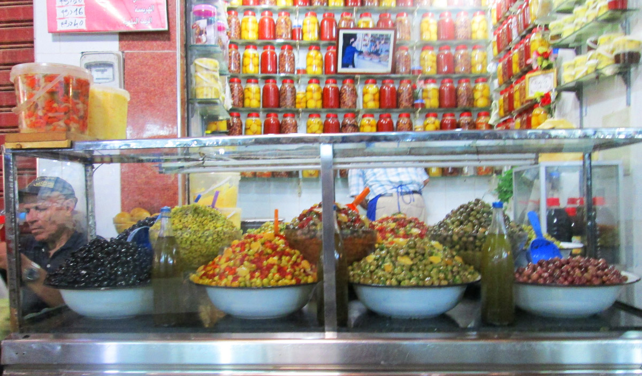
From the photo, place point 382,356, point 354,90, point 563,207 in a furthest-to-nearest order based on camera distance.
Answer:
point 354,90
point 563,207
point 382,356

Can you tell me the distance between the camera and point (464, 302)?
1.35 m

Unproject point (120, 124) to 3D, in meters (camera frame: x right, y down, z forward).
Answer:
(-0.68, -0.21, 1.47)

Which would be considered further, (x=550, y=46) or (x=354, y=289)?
(x=550, y=46)

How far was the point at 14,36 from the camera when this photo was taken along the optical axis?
3.16 m

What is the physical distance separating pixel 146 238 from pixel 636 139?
150 centimetres

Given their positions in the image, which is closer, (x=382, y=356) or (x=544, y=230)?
(x=382, y=356)

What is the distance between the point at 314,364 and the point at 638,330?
2.68ft

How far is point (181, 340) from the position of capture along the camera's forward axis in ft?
3.53

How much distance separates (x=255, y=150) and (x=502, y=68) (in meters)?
3.62

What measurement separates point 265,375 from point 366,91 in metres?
3.83

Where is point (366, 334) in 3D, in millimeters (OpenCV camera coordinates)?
(114, 364, 1076)

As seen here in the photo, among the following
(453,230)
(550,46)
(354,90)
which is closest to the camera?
(453,230)

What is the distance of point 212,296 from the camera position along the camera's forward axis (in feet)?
3.85

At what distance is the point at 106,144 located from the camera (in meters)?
1.18

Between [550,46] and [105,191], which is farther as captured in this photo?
[550,46]

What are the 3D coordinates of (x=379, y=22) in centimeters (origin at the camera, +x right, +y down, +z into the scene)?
(61, -173, 453)

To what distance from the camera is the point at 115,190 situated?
108 inches

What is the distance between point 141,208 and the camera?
105 inches

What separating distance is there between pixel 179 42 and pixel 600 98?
9.09 ft

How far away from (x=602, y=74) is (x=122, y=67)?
295 centimetres

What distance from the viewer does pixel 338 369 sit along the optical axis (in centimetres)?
105

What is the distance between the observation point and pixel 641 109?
2.34 meters
